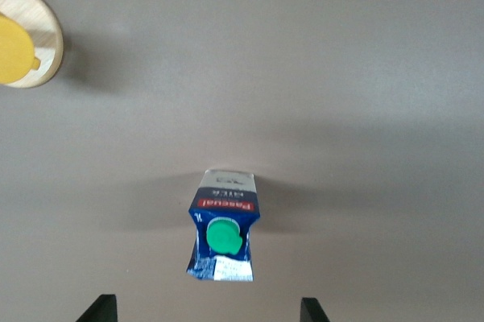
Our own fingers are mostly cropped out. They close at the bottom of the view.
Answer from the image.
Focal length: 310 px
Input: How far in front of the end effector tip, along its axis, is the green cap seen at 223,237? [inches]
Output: around 5.4 in
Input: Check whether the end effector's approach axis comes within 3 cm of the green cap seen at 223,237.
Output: yes
